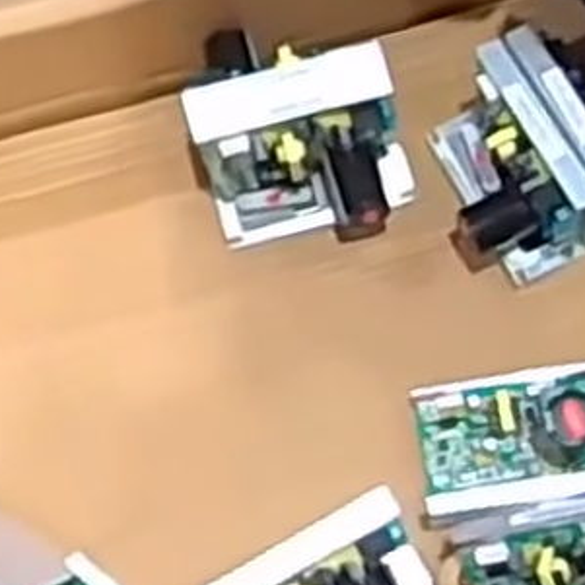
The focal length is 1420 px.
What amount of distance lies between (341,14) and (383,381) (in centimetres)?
21.6

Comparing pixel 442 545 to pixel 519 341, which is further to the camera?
pixel 519 341

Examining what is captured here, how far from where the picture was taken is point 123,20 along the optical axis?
2.680ft

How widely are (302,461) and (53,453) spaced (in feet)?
0.426

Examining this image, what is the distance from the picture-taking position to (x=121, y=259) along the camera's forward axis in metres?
0.821

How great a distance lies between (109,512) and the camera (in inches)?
29.62

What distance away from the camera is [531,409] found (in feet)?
2.474

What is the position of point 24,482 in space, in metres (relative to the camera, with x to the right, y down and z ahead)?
(-0.140, 0.101, 0.761)

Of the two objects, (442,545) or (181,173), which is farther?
(181,173)

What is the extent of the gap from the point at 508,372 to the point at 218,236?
0.185 meters

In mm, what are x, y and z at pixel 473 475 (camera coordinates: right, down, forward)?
(97, 99, 758)

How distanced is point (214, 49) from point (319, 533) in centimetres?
30.2

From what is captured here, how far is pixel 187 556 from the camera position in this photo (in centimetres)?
75.2

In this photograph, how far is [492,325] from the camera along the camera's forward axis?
82.1 centimetres

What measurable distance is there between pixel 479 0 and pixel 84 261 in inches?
11.14

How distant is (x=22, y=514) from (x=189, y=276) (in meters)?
0.159

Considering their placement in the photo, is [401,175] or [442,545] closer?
[442,545]

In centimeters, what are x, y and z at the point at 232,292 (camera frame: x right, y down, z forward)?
(-3.3, 0.0, 80.0)

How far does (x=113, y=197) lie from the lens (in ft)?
2.738

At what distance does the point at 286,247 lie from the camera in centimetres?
83.0

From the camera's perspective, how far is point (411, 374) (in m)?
0.797
